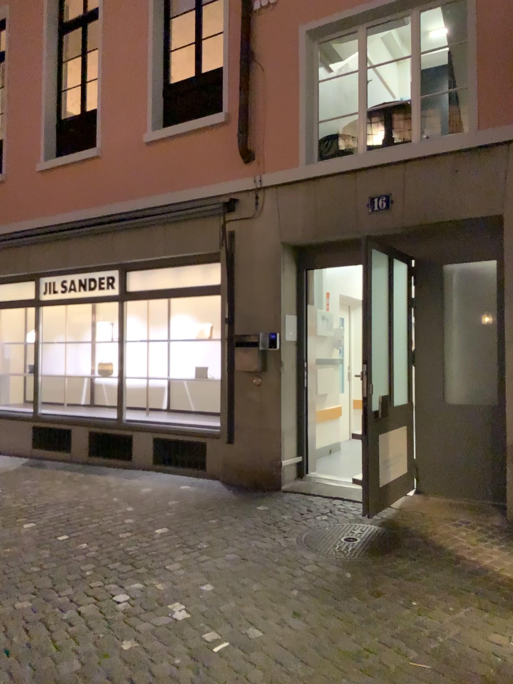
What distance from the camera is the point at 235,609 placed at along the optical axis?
300 cm

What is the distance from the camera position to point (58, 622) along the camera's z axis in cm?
289

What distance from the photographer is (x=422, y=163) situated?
4.87 m

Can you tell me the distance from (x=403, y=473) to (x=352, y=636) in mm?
2303

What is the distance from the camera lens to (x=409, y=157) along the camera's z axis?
4.92 m

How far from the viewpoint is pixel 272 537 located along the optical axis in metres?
4.09

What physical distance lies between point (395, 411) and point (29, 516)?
312 cm

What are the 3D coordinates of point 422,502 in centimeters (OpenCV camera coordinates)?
(144, 145, 494)

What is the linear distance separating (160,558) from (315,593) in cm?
110

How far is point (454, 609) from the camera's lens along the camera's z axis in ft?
9.60

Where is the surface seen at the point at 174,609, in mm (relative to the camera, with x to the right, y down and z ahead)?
(-430, 1446, 3004)

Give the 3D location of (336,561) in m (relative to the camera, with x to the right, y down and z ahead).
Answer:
(0.51, 1.44, 3.62)

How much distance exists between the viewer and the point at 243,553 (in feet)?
12.4

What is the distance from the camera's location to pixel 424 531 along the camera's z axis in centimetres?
416

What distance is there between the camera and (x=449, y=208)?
470cm
